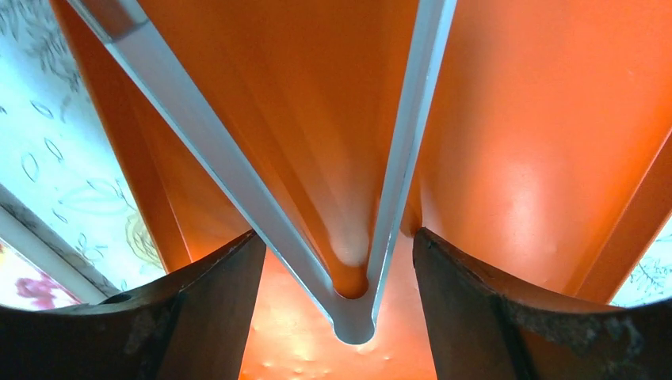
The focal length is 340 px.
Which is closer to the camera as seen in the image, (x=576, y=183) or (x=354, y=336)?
(x=576, y=183)

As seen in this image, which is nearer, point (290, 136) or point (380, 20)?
point (380, 20)

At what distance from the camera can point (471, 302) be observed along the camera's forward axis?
0.276 feet

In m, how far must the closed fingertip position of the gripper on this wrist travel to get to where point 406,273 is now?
0.04

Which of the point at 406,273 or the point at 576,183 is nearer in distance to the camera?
the point at 576,183

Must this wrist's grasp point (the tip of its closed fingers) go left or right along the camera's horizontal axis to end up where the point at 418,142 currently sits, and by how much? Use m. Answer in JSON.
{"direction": "right", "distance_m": 0.029}

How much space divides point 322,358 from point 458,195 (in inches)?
5.30

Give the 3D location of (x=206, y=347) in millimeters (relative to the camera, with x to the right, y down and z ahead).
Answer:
(-34, 39, 87)

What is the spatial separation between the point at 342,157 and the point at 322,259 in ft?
0.17

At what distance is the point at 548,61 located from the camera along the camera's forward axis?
10.9 cm

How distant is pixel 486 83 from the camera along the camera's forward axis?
11.3cm

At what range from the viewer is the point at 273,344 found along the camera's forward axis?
197 millimetres

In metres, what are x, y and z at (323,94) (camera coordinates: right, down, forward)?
(-0.005, -0.033, 0.114)

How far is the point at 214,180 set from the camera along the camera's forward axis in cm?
13.2

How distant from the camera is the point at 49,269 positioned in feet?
0.50

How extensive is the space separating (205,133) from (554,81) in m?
0.12

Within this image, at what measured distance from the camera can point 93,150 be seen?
124 millimetres

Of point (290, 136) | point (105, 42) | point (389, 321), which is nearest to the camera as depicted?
point (105, 42)

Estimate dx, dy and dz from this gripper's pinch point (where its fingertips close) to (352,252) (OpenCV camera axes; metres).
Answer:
(0.007, 0.008, 0.005)

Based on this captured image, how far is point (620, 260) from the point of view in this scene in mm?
153

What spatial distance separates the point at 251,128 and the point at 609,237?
16.1cm

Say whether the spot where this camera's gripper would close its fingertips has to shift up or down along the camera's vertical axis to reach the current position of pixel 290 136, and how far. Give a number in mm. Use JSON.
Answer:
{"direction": "up", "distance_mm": 39}

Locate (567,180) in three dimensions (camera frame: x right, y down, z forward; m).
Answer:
(0.091, -0.006, 0.135)

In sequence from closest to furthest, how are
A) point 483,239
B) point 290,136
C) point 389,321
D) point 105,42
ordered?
point 105,42, point 290,136, point 483,239, point 389,321

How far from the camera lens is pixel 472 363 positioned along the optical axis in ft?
0.28

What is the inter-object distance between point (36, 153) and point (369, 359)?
19.5 centimetres

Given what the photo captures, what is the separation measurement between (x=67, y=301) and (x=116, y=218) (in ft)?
0.20
